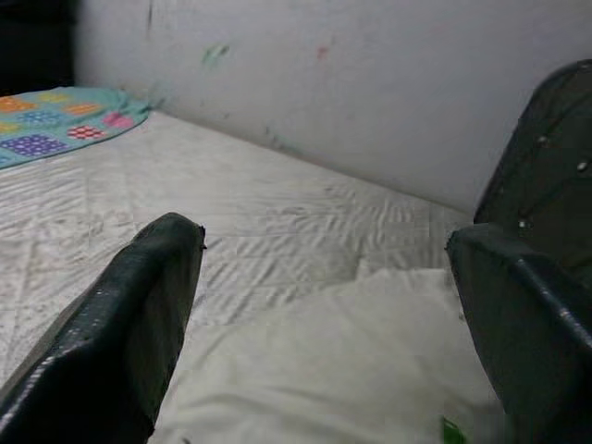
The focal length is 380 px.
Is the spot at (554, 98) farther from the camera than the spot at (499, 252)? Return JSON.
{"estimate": true}
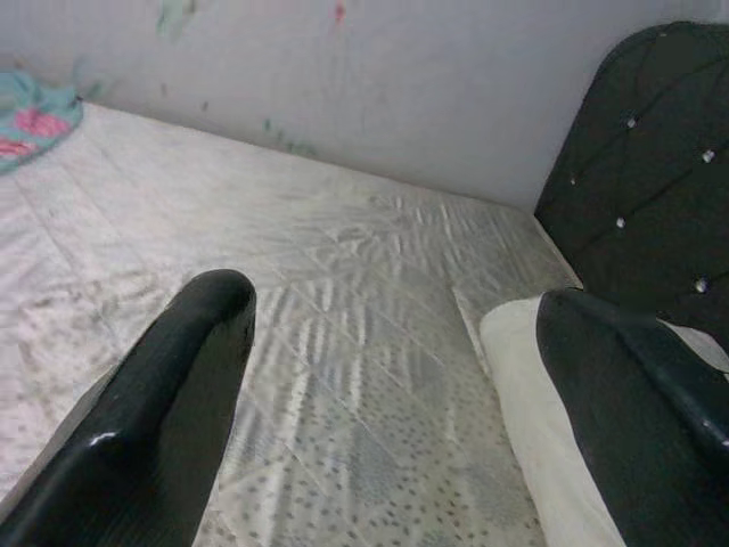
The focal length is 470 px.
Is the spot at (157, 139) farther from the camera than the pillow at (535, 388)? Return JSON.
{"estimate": true}
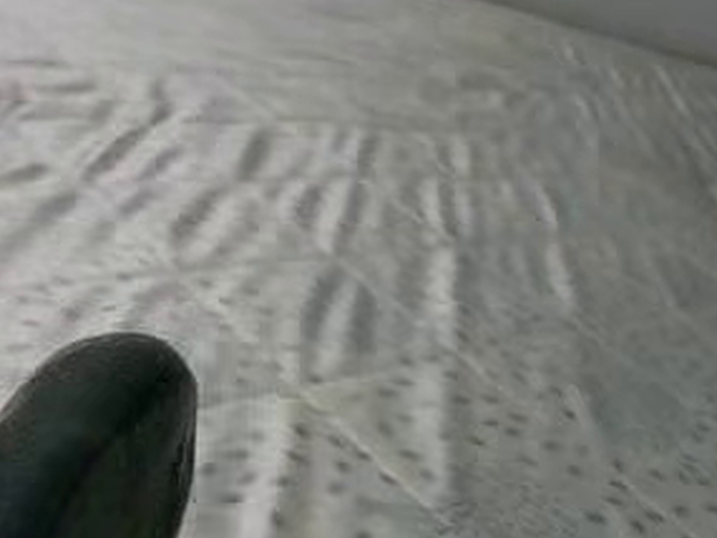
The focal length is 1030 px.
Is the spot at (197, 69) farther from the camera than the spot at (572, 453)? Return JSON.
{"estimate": true}
